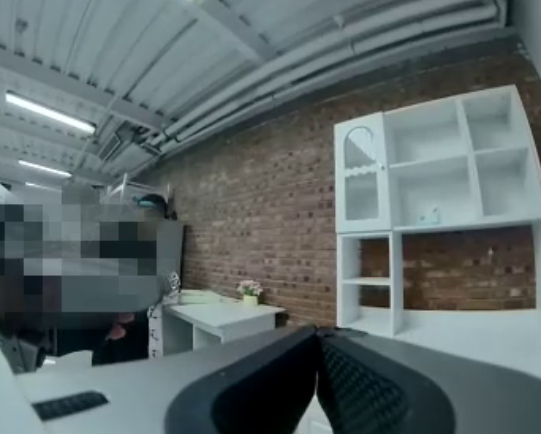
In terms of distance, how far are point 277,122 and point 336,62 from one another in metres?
0.775

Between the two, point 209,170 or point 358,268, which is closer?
point 358,268

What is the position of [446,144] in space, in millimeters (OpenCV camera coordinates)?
(960, -402, 1058)

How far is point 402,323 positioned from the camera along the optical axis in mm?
1054

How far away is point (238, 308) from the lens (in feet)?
5.768

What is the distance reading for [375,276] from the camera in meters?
1.329

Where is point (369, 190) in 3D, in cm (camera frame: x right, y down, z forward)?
(49.7, -13.3, 113.1)

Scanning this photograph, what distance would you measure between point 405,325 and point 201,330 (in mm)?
1258

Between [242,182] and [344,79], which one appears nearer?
[344,79]

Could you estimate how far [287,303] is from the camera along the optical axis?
5.749ft

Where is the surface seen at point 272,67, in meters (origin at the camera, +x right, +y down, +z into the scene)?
(-0.015, -1.132, 1.642)

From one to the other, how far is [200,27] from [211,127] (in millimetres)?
1050

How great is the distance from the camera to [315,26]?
158.0 centimetres

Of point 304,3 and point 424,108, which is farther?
point 304,3

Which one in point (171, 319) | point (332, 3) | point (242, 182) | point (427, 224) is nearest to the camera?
point (427, 224)

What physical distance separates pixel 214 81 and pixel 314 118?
1.290 meters

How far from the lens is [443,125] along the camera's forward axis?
1078 mm

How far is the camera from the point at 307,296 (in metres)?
1.640

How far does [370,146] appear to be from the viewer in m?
1.153

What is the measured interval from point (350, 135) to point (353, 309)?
0.994 metres

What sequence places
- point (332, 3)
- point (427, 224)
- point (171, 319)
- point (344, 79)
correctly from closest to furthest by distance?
point (427, 224)
point (332, 3)
point (344, 79)
point (171, 319)

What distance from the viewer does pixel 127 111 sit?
9.243 feet

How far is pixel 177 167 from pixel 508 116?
3.592 m
